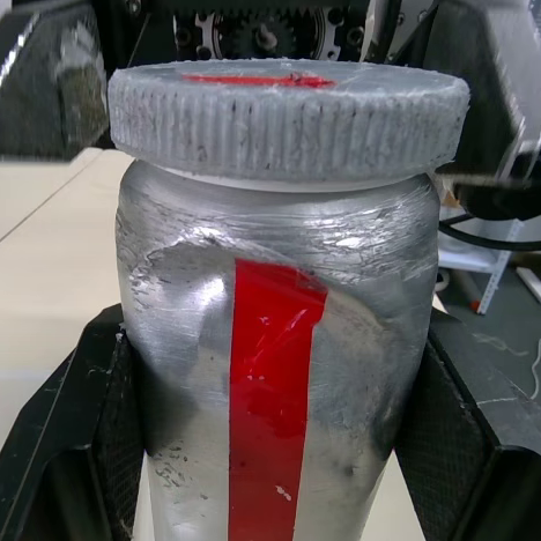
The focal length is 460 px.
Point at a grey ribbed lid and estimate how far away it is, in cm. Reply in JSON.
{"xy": [308, 121], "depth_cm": 5.1}
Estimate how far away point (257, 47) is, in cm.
10.7
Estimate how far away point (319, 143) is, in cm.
5.2
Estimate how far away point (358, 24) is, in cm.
10.0
